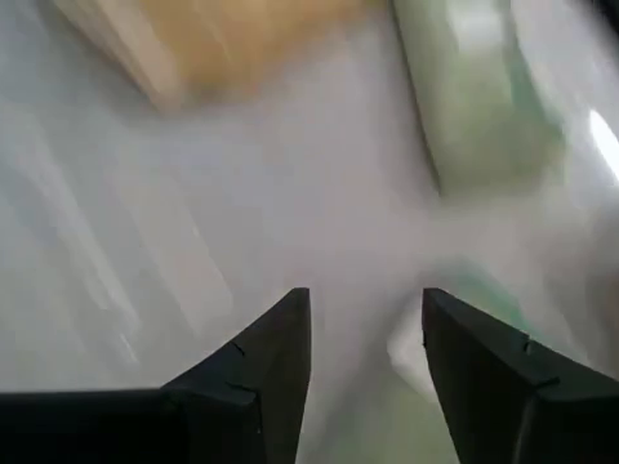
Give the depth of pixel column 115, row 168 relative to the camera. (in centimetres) 25.8 centimetres
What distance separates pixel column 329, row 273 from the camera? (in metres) 0.270 metres
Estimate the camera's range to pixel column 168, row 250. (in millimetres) 254 millimetres
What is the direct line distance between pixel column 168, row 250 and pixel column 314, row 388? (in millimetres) 120 millimetres
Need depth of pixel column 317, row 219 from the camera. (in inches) 10.9 inches
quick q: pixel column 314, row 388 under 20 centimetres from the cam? nope
